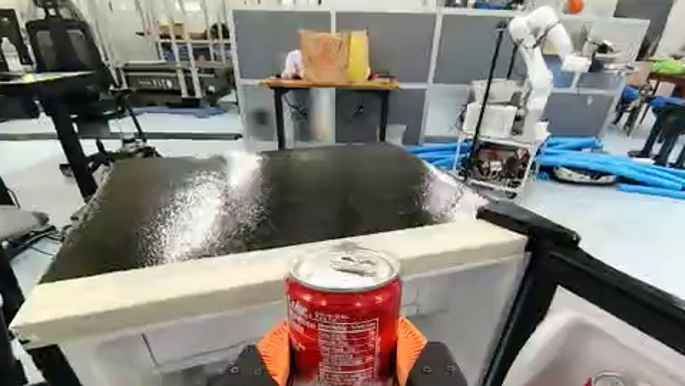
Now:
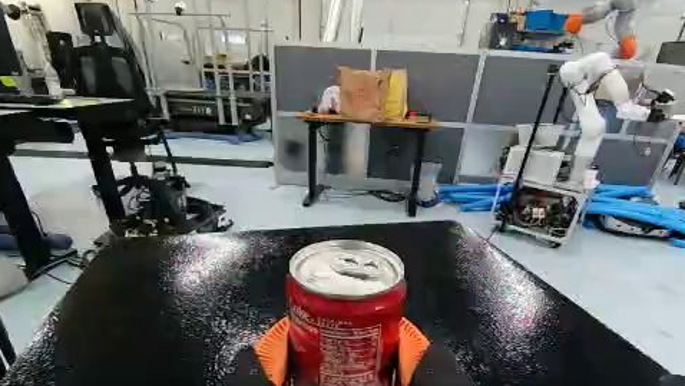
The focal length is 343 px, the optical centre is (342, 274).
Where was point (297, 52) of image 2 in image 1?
[256, 17]
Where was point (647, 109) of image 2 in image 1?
[588, 61]
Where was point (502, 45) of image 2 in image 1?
[457, 3]
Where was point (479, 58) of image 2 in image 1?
[436, 16]
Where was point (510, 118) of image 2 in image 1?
[468, 76]
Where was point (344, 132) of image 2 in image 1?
[310, 98]
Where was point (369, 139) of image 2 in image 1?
[334, 104]
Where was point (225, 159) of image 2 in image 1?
[193, 133]
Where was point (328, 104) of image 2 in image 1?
[292, 69]
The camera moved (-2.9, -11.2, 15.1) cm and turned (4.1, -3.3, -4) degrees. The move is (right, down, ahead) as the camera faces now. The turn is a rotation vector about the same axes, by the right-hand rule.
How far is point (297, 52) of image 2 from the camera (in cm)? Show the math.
In image 1: (256, 17)
Lens distortion: small
Without the rotation = (256, 17) rotated by (-4.1, 3.3, 4) degrees = (296, 52)
Parallax in x = 296 - 297 = -1 px, too small to triangulate
Depth by eye ≈ 279.7 cm
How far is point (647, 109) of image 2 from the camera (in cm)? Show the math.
In image 1: (588, 61)
Lens distortion: small
Without the rotation = (588, 61) rotated by (-4.1, 3.3, 4) degrees = (622, 103)
Parallax in x = 622 - 647 = -25 px
Pixels from centre = 622 - 342 = 280 px
Depth = (focal length * move right - pixels from centre * move ahead) / parallax = (343 * (-2.9) - 280 * 15.1) / (-25) = (-994.7 - 4228) / (-25) = -5222.7 / (-25) = 208.9 cm
